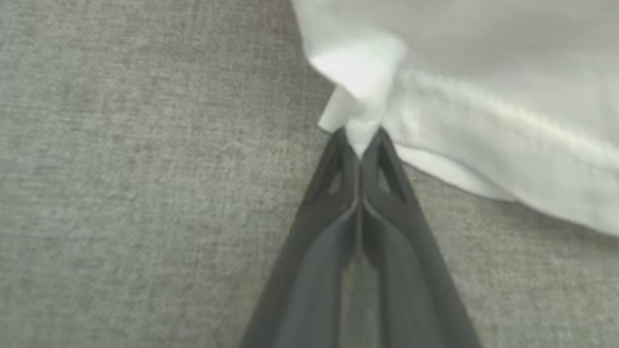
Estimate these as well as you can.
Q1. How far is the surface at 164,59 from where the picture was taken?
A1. It's about 10.3 cm away.

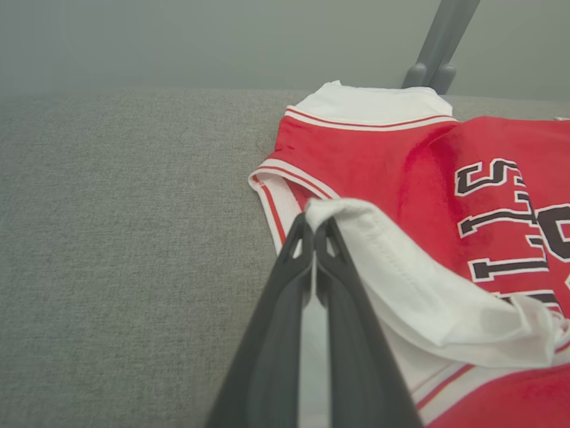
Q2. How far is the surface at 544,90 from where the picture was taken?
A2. It's about 62.7 cm away.

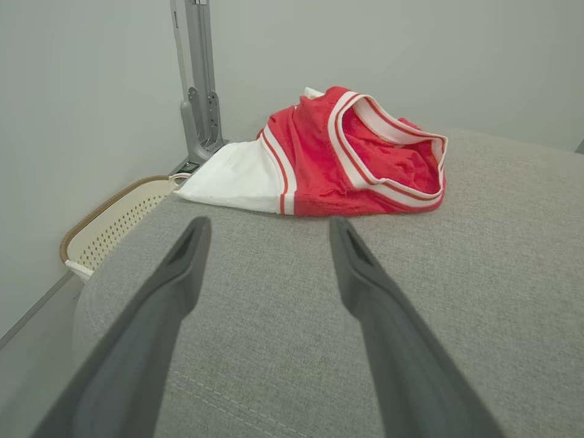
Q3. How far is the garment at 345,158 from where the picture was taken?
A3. It's about 28.1 cm away.

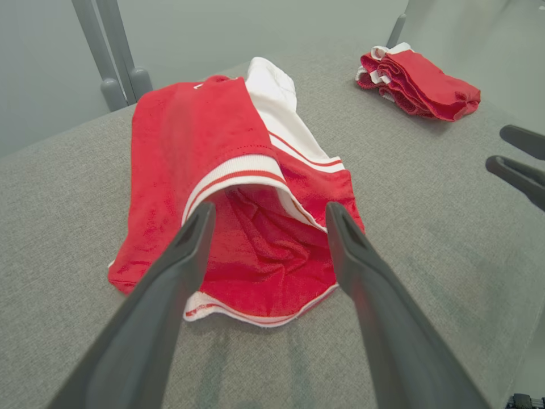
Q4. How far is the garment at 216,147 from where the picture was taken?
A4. It's about 15.9 cm away.

